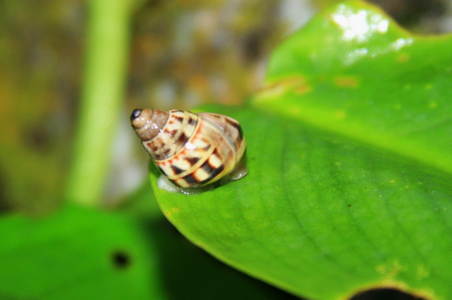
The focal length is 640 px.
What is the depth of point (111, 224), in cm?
12.6
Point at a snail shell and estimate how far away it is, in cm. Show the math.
Pixel: (190, 145)
Edges: (131, 124), (241, 158)
Size in the image = √((241 - 131)² + (158 - 124)²) = 115 px
Physical size ≈ 1.9 cm
Depth = focal length × physical size / size in the image = 640 × 1.9 / 115 = 10.6 cm
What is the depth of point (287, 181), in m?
0.099
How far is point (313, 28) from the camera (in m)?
0.126
